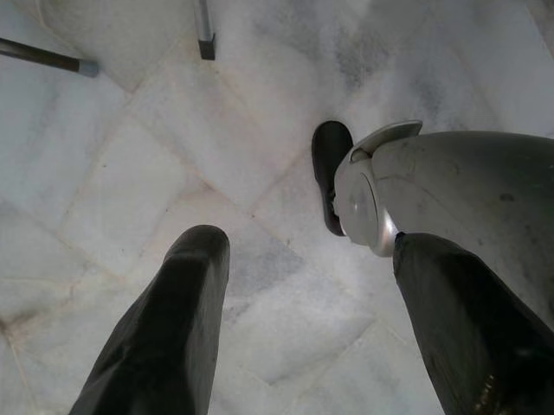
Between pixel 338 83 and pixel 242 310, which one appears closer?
pixel 338 83

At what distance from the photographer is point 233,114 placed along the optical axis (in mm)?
583

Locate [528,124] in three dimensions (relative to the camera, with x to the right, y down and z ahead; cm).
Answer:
(41.4, -14.1, 58.1)

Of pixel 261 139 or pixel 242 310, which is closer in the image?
pixel 261 139

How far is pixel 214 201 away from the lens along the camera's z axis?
0.613 m

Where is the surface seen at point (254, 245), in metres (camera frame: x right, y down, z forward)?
(-0.047, 0.068, 0.628)

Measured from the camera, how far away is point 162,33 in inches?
21.94

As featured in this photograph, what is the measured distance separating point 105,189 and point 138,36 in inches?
10.32

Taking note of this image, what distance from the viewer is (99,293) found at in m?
0.653

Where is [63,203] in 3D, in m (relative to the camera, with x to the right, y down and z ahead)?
(-0.386, -0.008, 0.619)

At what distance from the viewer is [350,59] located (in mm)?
563

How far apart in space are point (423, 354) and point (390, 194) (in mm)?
136

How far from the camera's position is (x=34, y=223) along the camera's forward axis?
628 mm

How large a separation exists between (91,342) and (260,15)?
66.8 cm

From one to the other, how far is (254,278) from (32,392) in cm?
50.9

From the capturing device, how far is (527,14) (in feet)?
1.803

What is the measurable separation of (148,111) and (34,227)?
0.993ft

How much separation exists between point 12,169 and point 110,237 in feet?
0.666

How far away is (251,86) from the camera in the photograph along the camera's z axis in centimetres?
57.3

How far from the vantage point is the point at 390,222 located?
22.5 centimetres

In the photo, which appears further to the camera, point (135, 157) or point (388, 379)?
point (388, 379)
